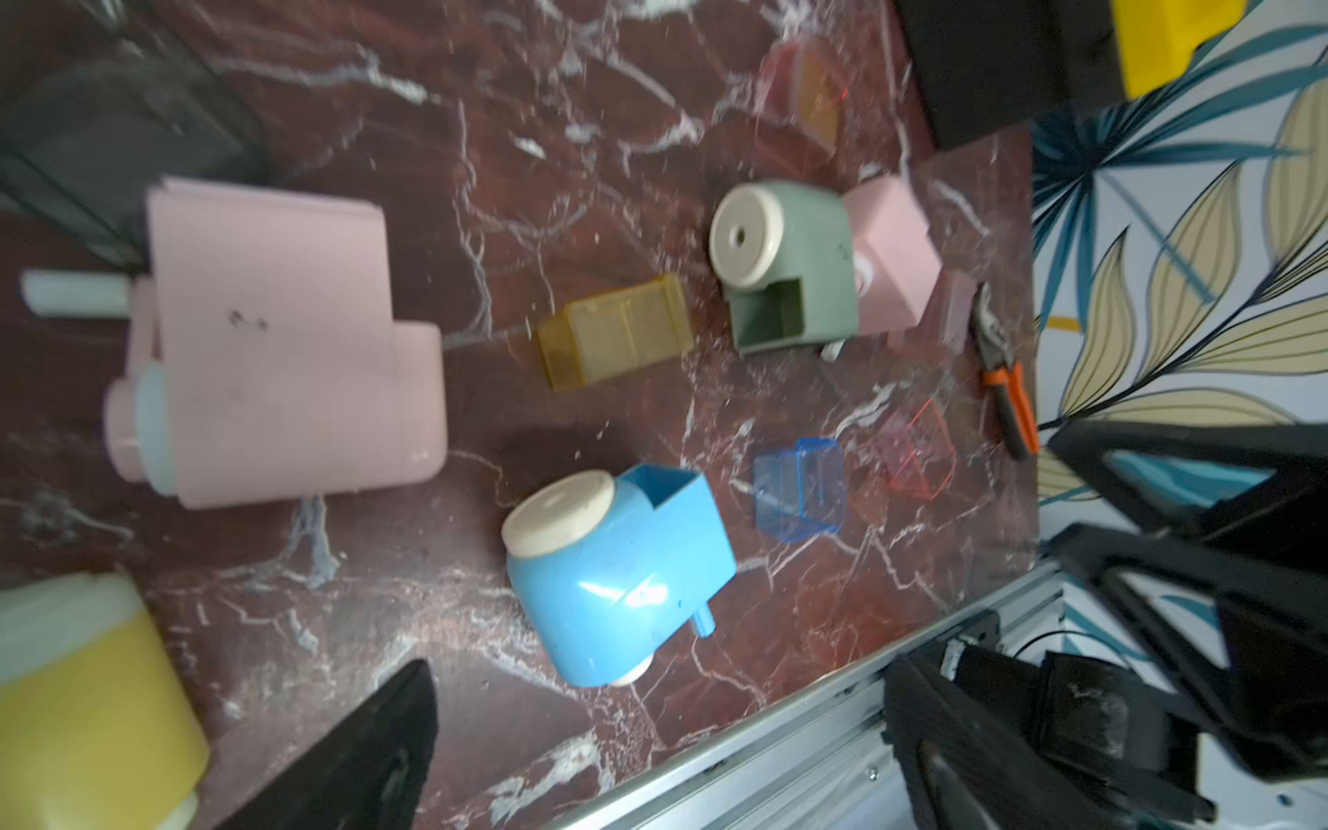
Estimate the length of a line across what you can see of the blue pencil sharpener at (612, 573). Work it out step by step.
Actual size ≈ 8.6 cm
Opposite edges: (525, 611), (723, 526)
Apparent size = √((723 - 525)² + (611 - 526)²) = 215 px
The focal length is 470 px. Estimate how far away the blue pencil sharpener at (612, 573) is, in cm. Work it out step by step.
Depth = focal length · actual size / apparent size = 470 · 8.6 / 215 = 18.8 cm
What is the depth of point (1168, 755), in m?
0.30
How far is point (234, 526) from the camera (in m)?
0.16
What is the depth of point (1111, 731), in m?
0.30
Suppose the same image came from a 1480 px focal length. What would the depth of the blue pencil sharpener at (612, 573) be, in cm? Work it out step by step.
Depth = focal length · actual size / apparent size = 1480 · 8.6 / 215 = 59.2 cm
